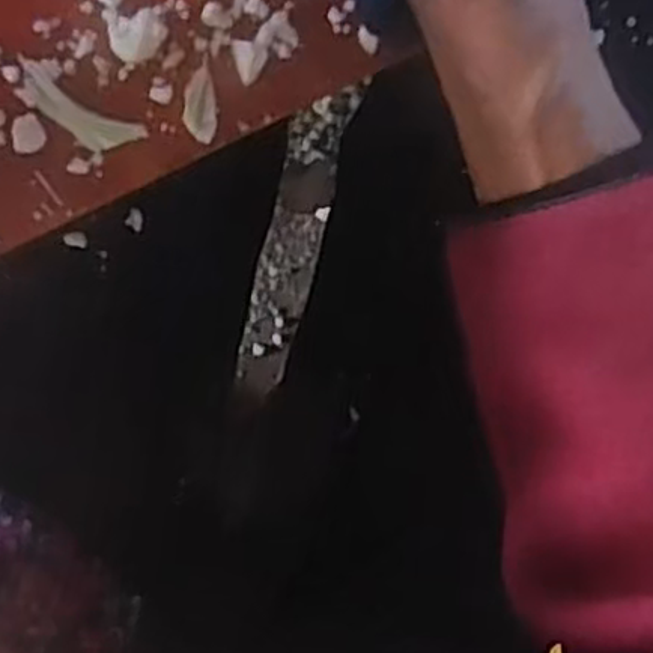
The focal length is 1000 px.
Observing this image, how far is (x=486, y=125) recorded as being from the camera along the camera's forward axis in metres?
0.284

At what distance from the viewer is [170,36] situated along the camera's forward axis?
303 millimetres

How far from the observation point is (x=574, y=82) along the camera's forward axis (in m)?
0.274

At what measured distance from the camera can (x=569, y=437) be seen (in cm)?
28.8

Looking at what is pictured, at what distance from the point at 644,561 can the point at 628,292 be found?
0.250 ft

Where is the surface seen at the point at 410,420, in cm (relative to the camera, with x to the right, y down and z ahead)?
(3.2, 3.8, 40.1)

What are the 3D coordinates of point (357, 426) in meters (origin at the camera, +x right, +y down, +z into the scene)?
(0.012, 0.041, 0.406)

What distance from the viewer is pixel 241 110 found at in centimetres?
30.9

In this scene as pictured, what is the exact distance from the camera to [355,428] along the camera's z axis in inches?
15.99

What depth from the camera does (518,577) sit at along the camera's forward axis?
0.312 m

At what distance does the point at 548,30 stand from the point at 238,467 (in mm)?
215

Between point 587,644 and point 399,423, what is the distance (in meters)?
0.126

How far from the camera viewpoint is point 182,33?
0.996 feet

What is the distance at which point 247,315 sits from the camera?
417 millimetres

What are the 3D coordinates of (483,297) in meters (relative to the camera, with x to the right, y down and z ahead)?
(0.045, -0.008, 0.297)

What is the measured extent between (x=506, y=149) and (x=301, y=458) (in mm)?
173

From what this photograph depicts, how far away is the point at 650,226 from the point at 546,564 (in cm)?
10.5
